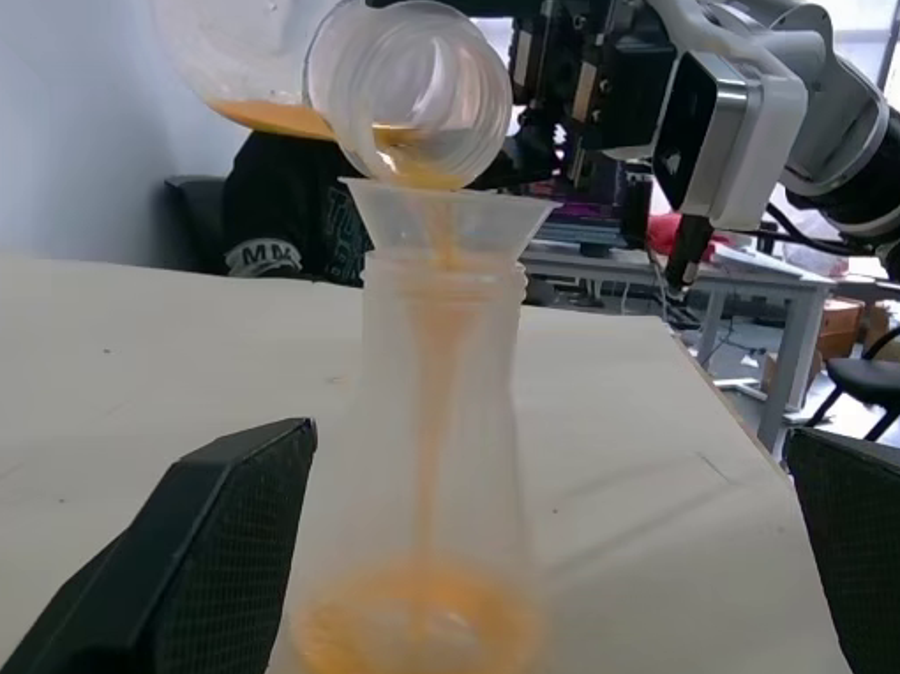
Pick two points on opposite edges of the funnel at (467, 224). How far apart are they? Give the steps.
True size: about 4.1 cm
Edges: (359, 212), (536, 232)
Size in the image = sqrt((536 - 359)^2 + (232 - 212)^2) = 178 px
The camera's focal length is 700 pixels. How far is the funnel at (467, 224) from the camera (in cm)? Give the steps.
Depth = focal length * true size / size in the image = 700 * 4.1 / 178 = 16.1 cm
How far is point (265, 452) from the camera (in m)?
0.082
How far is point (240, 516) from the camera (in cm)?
7.3
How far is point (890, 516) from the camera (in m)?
0.075
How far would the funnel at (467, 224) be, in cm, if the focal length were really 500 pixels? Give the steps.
Depth = focal length * true size / size in the image = 500 * 4.1 / 178 = 11.5 cm
